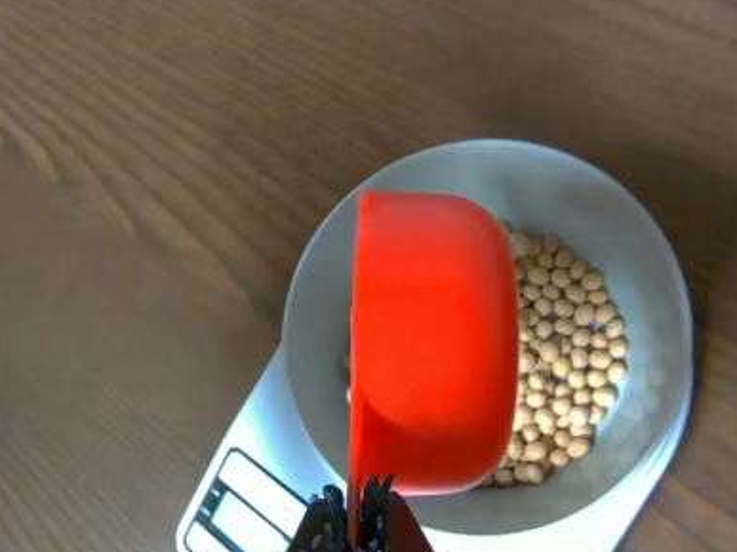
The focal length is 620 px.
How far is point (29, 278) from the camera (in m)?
0.367
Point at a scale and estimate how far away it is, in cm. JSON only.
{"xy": [265, 473], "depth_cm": 26.7}
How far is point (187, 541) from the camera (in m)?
0.281
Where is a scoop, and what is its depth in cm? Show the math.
Position in the image: (435, 303)
Edges: (350, 360), (516, 364)
Size in pixels = √((516 - 350)² + (364 - 360)²) = 166 px
Actual size ≈ 2.8 cm
Distance = focal length × actual size / size in pixels = 620 × 2.8 / 166 = 10.5 cm
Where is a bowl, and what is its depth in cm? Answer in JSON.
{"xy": [545, 193], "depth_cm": 19.7}
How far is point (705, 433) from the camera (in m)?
0.230
